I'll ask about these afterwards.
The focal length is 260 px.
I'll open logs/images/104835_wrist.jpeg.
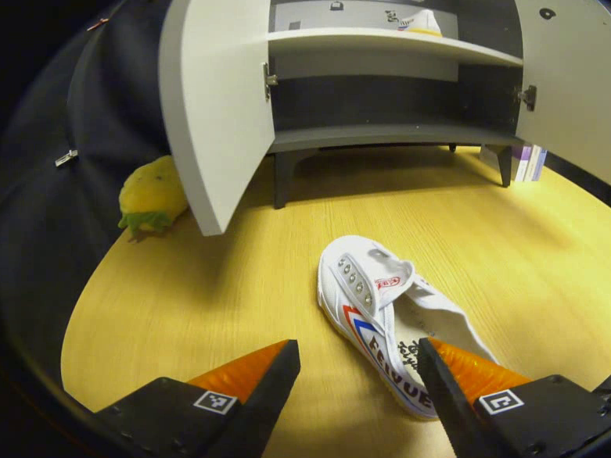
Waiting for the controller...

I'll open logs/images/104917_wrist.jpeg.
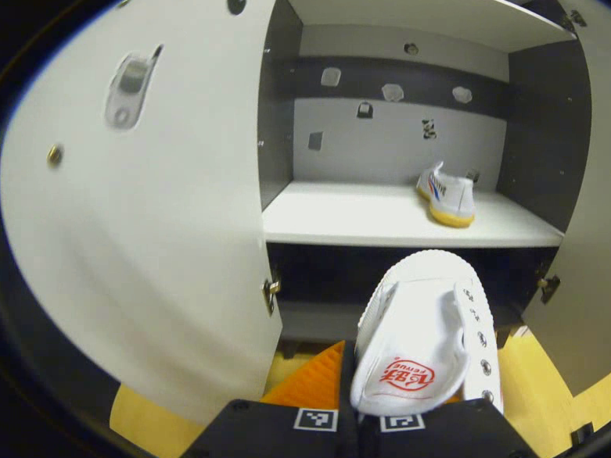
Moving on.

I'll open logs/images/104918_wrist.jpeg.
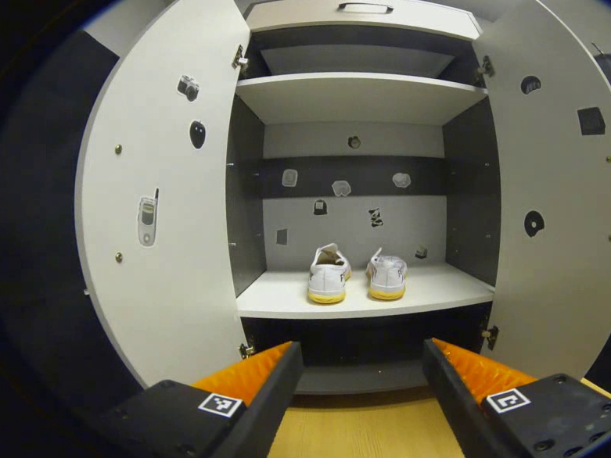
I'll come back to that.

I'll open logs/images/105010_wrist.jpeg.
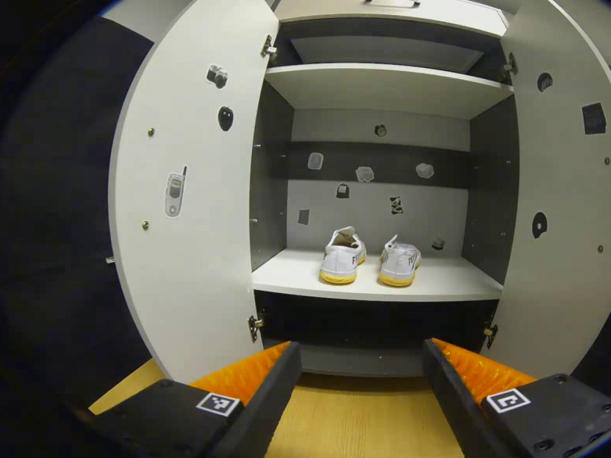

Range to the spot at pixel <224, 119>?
30.7 centimeters
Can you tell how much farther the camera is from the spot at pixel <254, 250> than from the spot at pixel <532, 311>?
28.0 centimeters
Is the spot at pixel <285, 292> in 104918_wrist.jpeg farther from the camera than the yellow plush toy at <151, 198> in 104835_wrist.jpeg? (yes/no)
yes
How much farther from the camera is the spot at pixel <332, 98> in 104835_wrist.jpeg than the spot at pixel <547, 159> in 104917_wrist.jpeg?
24.8 centimeters
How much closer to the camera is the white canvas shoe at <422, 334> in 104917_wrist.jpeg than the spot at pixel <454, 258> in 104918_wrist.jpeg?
43.5 centimeters
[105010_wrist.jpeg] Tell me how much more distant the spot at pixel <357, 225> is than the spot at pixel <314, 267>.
11.9 centimeters
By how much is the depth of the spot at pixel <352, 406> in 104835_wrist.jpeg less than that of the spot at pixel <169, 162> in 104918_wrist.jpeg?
8.1 centimeters
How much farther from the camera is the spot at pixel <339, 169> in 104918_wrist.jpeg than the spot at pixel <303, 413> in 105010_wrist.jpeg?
22.8 centimeters
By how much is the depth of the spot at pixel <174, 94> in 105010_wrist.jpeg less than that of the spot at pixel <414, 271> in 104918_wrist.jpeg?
33.9 centimeters
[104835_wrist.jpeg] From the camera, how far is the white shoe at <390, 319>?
17.7 centimeters
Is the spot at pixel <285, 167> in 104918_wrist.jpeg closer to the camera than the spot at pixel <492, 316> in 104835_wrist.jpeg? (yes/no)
no
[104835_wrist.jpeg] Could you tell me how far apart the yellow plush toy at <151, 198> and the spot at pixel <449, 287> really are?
47.4 centimeters
